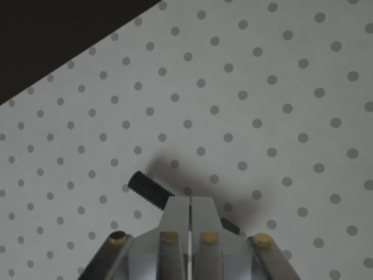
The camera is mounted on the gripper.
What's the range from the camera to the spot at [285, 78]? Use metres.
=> 0.25
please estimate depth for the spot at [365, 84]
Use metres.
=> 0.23
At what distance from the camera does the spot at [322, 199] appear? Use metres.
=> 0.24
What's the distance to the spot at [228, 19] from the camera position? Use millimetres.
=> 258
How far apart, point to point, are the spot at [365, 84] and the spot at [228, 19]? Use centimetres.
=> 13
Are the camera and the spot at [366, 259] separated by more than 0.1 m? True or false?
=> true
